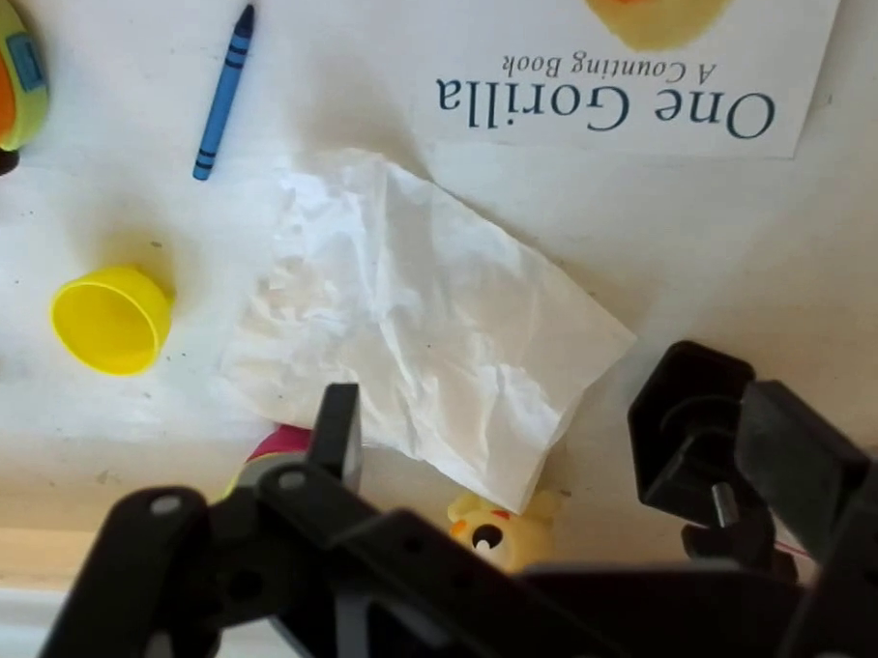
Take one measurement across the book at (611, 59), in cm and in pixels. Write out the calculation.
Real size ≈ 15.9 cm
Edge pixels: (411, 59), (821, 59)
Size in the image = 821 - 411 = 410 px
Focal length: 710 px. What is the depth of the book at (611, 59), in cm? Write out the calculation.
Distance from the camera = focal length * real size / size in the image = 710 * 15.9 / 410 = 27.5 cm
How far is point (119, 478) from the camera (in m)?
0.48
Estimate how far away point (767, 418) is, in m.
0.15
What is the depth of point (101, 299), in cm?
37.8
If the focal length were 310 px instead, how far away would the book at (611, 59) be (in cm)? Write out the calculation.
Distance from the camera = focal length * real size / size in the image = 310 * 15.9 / 410 = 12.0 cm
